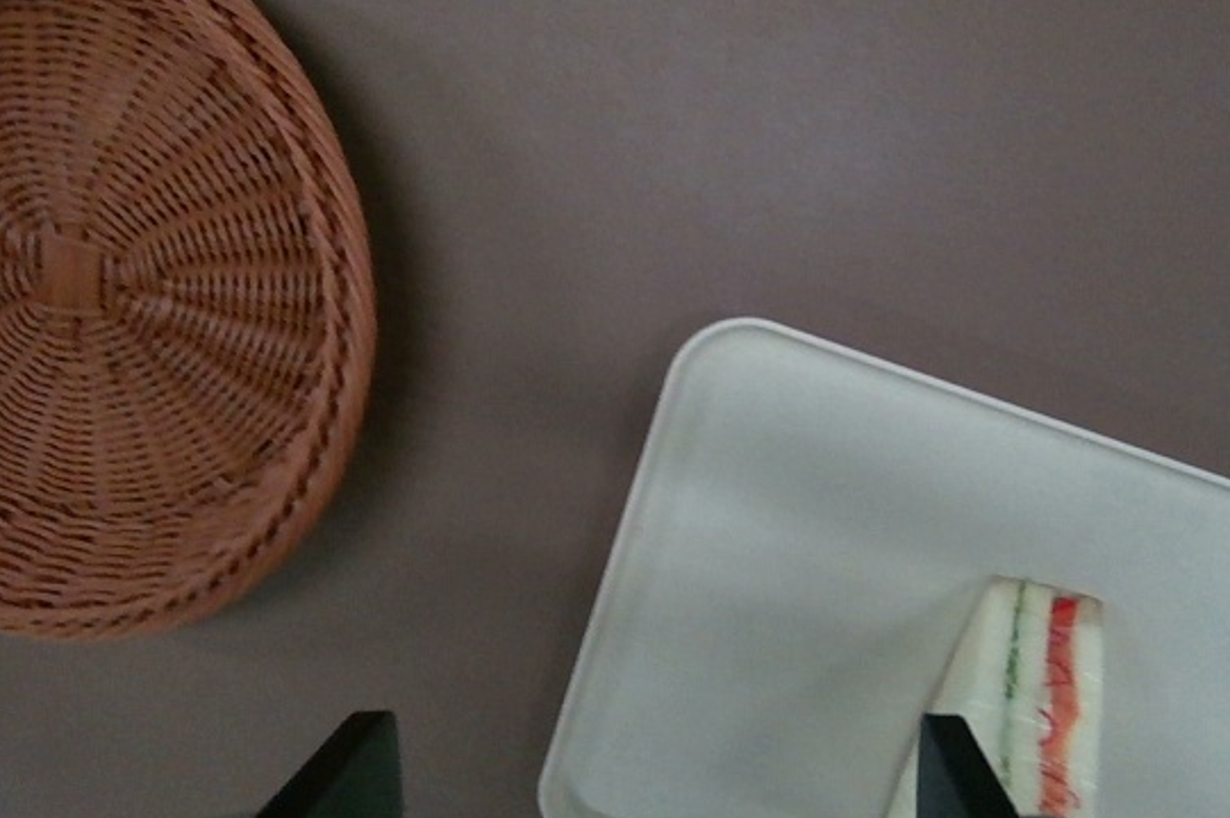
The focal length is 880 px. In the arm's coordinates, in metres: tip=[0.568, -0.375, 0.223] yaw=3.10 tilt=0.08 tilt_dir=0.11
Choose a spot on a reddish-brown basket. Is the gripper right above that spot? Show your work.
Reddish-brown basket: pixel (135, 271)
Going straight down, the gripper lands at: (741, 473)
Offset right in the image: about -0.252 m
Offset up in the image: about 0.089 m
Image right, in the arm's axes = (cos(yaw), sin(yaw)) = (cos(3.10), sin(3.10)) = (-0.999, 0.042)
Image up, in the arm's axes = (-sin(yaw), cos(yaw)) = (-0.042, -0.999)
Move = offset right * image right + offset up * image up = -0.252 * (-0.999, 0.042) + 0.089 * (-0.042, -0.999) = (0.248, -0.099) m
New position = tip + move = (0.568, -0.375) + (0.248, -0.099) = (0.816, -0.474) m
Distance to move = sqrt(0.248^2 + (-0.099)^2) = 0.267 m
Lined up (within 0.02 m)? 0.267 >= 0.02, so no
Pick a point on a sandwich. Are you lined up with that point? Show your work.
Sandwich: pixel (1042, 689)
Going straight down, the gripper lands at: (741, 473)
Offset right in the image: about 0.119 m
Offset up in the image: about -0.078 m
Image right, in the arm's axes = (cos(yaw), sin(yaw)) = (cos(3.10), sin(3.10)) = (-0.999, 0.042)
Image up, in the arm's axes = (-sin(yaw), cos(yaw)) = (-0.042, -0.999)
Move = offset right * image right + offset up * image up = 0.119 * (-0.999, 0.042) + (-0.078) * (-0.042, -0.999) = (-0.116, 0.083) m
New position = tip + move = (0.568, -0.375) + (-0.116, 0.083) = (0.452, -0.292) m
Distance to move = sqrt((-0.116)^2 + 0.083^2) = 0.143 m
Lined up (within 0.02 m)? 0.143 >= 0.02, so no
